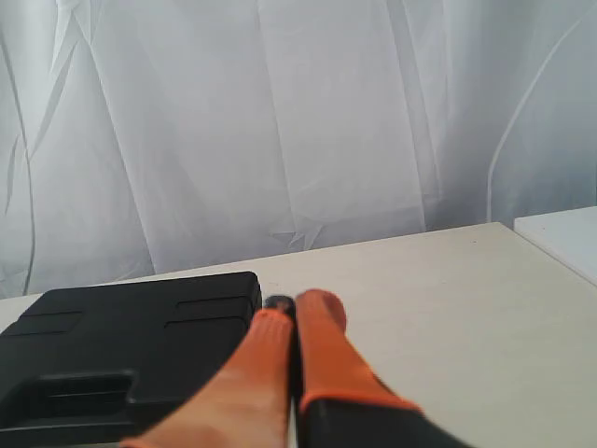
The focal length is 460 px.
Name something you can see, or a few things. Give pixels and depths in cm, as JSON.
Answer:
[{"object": "case", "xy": [122, 350], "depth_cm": 43.9}]

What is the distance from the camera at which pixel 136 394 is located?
0.380 m

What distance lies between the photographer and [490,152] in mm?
763

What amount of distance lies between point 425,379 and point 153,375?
0.243m

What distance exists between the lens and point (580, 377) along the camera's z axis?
0.403 meters

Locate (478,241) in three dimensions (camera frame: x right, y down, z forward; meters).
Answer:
(0.261, 0.052, 0.664)

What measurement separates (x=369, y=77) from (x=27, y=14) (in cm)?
49.1

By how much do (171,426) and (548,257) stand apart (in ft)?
2.091

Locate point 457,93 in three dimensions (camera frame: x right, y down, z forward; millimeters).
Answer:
(251, -174, 724)

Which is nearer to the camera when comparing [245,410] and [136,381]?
[245,410]

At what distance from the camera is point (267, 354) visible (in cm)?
8.6

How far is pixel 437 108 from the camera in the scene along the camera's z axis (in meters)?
0.730

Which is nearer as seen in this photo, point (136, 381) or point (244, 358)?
point (244, 358)

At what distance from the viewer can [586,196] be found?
0.794m

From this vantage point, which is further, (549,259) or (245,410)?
(549,259)

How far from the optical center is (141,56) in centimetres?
66.3

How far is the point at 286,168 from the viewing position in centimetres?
74.0

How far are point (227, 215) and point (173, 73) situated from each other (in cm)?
23.5
